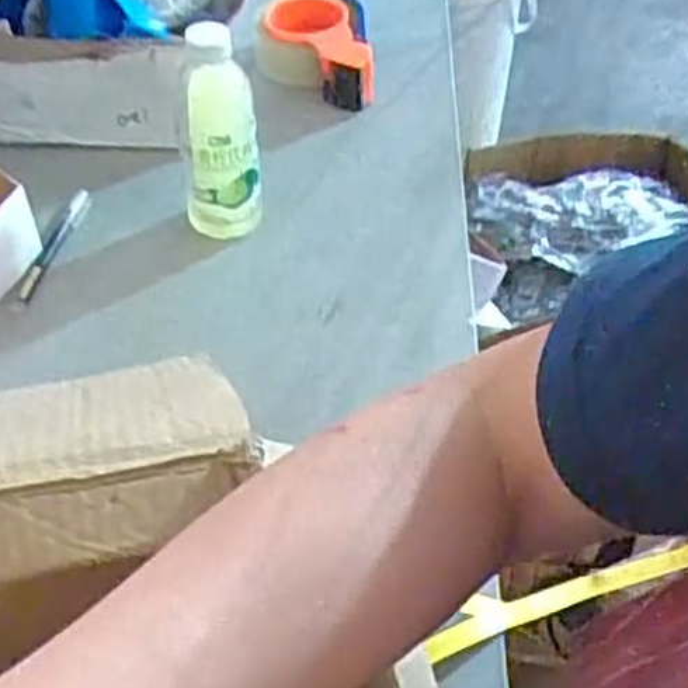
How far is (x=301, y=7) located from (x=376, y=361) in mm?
411

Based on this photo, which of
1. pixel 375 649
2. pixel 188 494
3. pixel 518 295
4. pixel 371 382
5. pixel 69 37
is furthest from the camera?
pixel 518 295

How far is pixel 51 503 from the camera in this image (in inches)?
16.04

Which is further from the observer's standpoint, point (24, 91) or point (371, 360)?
point (24, 91)

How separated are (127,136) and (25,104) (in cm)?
9.0

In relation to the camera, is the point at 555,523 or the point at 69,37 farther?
the point at 69,37

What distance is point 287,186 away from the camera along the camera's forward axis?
875mm

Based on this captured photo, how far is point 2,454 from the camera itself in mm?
423

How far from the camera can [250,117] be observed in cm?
75.9

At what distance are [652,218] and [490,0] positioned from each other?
0.376 m

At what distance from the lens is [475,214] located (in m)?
1.451

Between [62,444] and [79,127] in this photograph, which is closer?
[62,444]

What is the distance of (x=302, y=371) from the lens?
729mm

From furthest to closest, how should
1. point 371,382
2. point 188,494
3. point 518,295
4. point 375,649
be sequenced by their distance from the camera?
point 518,295 → point 371,382 → point 188,494 → point 375,649

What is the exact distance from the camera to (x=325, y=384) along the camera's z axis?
0.727 m

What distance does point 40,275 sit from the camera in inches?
31.18

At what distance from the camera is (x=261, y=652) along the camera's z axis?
287mm

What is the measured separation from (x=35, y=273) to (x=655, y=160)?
3.716 feet

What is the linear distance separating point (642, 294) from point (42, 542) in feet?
0.825

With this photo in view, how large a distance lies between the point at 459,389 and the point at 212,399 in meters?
0.162

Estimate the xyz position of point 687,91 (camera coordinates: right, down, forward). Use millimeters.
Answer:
(876, -642, 2558)

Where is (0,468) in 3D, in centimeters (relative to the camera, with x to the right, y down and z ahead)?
(-14.2, 5.1, 41.2)

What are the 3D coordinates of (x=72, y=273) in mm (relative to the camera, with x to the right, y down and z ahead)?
(-218, -56, 807)
